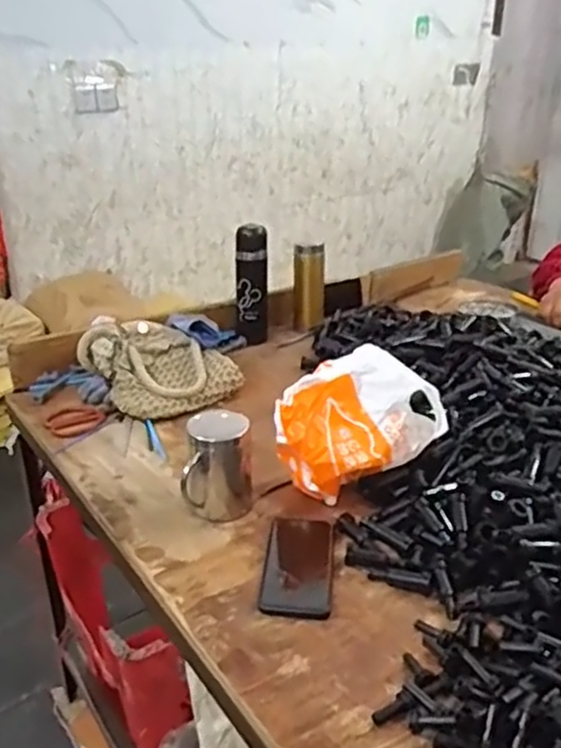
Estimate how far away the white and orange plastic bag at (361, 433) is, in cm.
87.2
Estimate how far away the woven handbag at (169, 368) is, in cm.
118.4
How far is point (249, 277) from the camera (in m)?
1.347
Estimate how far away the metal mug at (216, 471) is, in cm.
84.9
